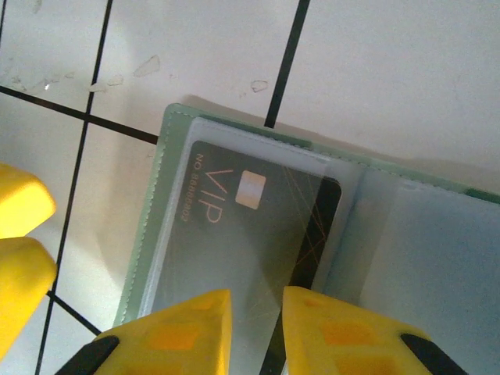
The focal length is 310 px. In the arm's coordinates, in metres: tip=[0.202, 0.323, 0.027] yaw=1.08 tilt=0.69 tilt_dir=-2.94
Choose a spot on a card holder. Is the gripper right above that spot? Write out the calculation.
Card holder: at (423, 258)
Spot straight below the gripper: (263, 300)
Gap right in the image ≈ 0.045 m
Gap up in the image ≈ 0.016 m
Image right, in the arm's axes = (cos(yaw), sin(yaw)) = (cos(1.08), sin(1.08)) = (0.471, 0.882)
Image up, in the arm's axes = (-sin(yaw), cos(yaw)) = (-0.882, 0.471)
Move = gap right × image right + gap up × image up = 0.045 × (0.471, 0.882) + 0.016 × (-0.882, 0.471) = (0.007, 0.047) m
Goal = tip + move = (0.202, 0.323) + (0.007, 0.047) = (0.209, 0.370) m
Distance to move = √(0.007² + 0.047²) = 0.048 m
Lined up (within 0.02 m)? 0.048 ≥ 0.02, so no
